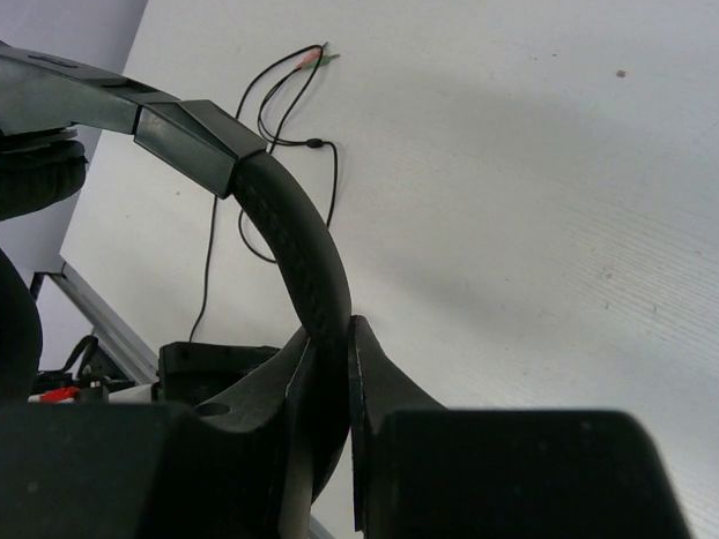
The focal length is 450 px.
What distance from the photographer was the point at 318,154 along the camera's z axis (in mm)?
501

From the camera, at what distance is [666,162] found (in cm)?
32.9

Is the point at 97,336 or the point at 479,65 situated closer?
the point at 479,65

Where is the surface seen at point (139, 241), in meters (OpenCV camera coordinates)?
(-0.323, -0.041, 0.660)

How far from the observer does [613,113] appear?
35.1 cm

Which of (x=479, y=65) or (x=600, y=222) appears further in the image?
(x=479, y=65)

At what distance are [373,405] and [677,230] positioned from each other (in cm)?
33.4

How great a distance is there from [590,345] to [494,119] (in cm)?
20.7

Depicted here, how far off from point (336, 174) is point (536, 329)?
25.3 centimetres

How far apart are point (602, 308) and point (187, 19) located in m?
0.666

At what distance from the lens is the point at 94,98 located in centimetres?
10.1

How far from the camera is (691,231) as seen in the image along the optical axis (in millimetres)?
317

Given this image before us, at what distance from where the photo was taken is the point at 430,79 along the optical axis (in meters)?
0.438

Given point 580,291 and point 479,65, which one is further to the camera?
point 479,65

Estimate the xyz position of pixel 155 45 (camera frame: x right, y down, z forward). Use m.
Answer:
(-0.314, -0.345, 0.691)

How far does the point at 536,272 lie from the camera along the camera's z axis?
0.368 meters

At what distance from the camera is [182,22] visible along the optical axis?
661 millimetres

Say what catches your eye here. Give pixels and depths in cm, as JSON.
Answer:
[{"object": "headband", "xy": [302, 261], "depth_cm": 10.8}]
